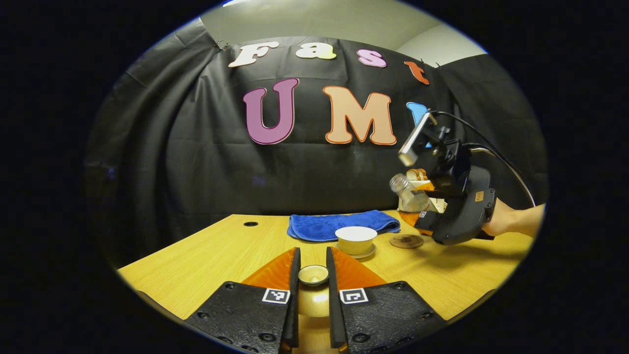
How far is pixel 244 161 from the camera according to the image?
2.059 ft

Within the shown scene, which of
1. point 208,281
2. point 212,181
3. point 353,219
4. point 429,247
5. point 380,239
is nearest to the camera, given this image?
point 208,281

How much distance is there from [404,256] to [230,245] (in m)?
0.406

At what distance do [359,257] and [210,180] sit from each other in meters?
0.675

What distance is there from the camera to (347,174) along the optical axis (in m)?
0.654

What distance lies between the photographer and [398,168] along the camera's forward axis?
0.664m

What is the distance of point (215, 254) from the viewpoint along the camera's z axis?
257mm

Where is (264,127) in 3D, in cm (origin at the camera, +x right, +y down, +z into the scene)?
(-21.3, -26.0, 60.7)

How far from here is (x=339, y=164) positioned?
0.648 meters

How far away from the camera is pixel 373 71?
0.639 m

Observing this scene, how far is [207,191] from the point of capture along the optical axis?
1.938 ft

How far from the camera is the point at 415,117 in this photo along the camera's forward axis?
65.9 cm

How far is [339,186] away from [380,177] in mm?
196

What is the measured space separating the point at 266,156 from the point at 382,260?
58.6 cm

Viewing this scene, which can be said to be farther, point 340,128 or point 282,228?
point 340,128

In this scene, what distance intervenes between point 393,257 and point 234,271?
31.5 cm

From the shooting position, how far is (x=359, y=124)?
633 mm

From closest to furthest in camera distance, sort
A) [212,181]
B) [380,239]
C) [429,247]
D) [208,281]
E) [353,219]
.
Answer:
1. [208,281]
2. [429,247]
3. [380,239]
4. [353,219]
5. [212,181]

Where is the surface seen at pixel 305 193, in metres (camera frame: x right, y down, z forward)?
(-0.038, 0.059, 0.656)

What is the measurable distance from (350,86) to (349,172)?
492mm

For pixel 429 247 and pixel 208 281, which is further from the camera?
pixel 429 247

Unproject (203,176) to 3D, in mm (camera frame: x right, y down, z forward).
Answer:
(-498, -25, 577)

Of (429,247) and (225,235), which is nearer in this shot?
(429,247)
